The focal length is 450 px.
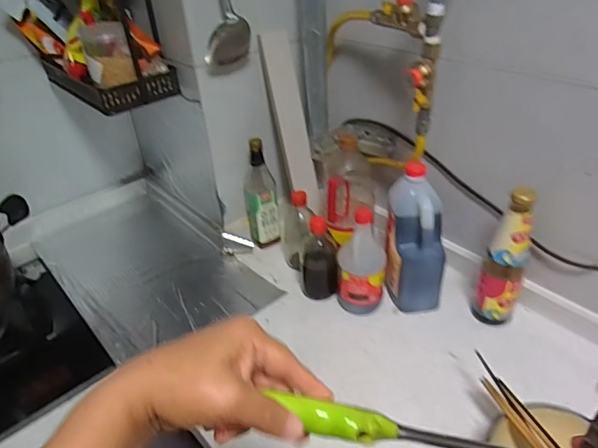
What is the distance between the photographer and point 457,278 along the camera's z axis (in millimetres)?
949

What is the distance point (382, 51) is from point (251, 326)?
31.05 inches

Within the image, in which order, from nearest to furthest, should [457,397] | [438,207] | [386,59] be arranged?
[457,397] → [438,207] → [386,59]

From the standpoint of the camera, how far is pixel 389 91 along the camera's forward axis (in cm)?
97.6

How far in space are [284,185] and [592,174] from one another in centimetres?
61.9

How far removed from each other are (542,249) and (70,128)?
3.705ft

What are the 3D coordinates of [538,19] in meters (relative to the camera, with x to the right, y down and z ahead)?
(0.358, -0.308, 0.680)

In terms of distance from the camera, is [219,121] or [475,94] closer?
[475,94]

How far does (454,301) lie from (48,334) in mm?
843

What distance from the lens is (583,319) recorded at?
803 mm

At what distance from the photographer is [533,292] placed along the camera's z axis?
0.846m

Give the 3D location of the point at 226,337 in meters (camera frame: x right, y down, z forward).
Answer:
(-0.046, 0.073, 0.288)

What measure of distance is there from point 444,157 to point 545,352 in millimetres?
399

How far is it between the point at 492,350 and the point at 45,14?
1.093 metres

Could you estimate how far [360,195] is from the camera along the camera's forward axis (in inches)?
37.53

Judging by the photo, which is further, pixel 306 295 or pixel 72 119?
pixel 72 119

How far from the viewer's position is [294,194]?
0.944 metres

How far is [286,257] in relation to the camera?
1.049 m

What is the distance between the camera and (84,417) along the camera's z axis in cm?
25.3

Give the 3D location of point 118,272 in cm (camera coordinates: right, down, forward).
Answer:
(-42.9, 11.6, 107.4)

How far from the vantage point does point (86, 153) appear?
48.04 inches

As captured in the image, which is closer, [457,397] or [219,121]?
[457,397]

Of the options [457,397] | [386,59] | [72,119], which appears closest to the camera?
[457,397]
